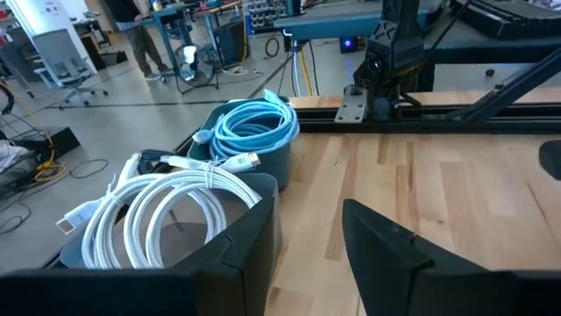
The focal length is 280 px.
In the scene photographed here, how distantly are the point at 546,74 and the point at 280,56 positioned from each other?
412.5 centimetres

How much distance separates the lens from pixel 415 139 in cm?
47.3

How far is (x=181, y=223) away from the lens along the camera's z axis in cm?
39.5

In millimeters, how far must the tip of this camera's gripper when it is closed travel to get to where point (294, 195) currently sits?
300

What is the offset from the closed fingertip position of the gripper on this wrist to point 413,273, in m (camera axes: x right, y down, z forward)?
(0.017, 0.004, -0.051)

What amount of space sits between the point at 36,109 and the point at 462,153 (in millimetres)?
5132

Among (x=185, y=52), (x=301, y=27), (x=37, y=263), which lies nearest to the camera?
(x=301, y=27)

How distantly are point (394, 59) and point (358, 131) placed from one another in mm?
141

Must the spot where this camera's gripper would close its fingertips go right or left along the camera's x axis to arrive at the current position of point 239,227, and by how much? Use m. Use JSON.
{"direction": "left", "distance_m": 0.022}

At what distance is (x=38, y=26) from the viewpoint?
3.890m

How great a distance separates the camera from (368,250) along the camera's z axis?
8.1 centimetres

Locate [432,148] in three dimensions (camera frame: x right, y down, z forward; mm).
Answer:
(234, -18, 442)

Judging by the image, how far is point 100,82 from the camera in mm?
4821

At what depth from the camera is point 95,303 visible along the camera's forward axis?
37mm

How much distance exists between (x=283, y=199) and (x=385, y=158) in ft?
0.572

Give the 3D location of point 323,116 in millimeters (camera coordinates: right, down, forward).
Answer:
(83, -90, 577)

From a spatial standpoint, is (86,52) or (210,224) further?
(86,52)

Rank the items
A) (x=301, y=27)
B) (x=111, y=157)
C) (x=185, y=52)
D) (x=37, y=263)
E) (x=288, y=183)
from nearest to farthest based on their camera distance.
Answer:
(x=288, y=183)
(x=301, y=27)
(x=37, y=263)
(x=111, y=157)
(x=185, y=52)

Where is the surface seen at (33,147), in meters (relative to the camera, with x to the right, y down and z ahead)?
(-2.323, -0.117, 2.615)

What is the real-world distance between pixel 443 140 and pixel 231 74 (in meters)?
3.864

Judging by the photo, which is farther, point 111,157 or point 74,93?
point 74,93

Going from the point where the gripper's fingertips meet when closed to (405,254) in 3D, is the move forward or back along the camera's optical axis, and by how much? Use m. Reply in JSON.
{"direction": "back", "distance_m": 0.045}

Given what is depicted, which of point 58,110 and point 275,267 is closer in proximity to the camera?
point 275,267

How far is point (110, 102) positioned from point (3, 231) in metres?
2.364

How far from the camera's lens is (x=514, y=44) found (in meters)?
0.606

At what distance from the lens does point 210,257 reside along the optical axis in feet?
0.207

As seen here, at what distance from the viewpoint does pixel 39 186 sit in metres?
2.338
